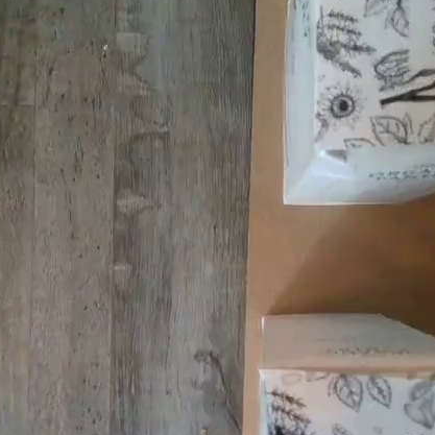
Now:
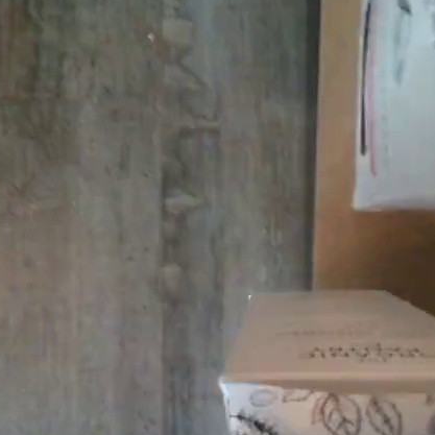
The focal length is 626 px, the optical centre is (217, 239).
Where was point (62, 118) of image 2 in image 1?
[19, 122]
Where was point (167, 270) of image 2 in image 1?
[117, 267]
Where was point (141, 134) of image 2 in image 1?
[94, 137]
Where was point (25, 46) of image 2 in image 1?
out of view
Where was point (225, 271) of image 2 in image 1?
[173, 269]
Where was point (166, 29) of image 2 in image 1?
[120, 41]
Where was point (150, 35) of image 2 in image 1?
[105, 46]
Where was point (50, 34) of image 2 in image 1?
[10, 45]
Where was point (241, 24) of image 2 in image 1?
[189, 36]
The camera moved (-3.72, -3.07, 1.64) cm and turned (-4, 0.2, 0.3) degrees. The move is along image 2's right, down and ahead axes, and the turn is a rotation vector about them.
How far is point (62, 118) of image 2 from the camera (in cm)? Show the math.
Same point in image 1: (19, 122)
Lens distortion: small
Corrected for the turn = (19, 122) rotated by (4, -0.2, -0.3) degrees = (13, 77)
Parallax in x = 13 - 62 = -49 px
Pixels from centre = 13 - 217 = -204 px
Depth = (focal length * move right - pixels from centre * move ahead) / parallax = (626 * (-3.72) - (-204) * 1.64) / (-49) = (-2328.72 - (-334.56)) / (-49) = -1994.16 / (-49) = 40.7 cm
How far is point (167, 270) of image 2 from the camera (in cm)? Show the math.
Same point in image 1: (117, 267)
Lens distortion: small
Corrected for the turn = (117, 267) rotated by (4, -0.2, -0.3) degrees = (115, 224)
Parallax in x = 115 - 167 = -52 px
Pixels from centre = 115 - 217 = -102 px
Depth = (focal length * move right - pixels from centre * move ahead) / parallax = (626 * (-3.72) - (-102) * 1.64) / (-52) = (-2328.72 - (-167.28)) / (-52) = -2161.44 / (-52) = 41.6 cm
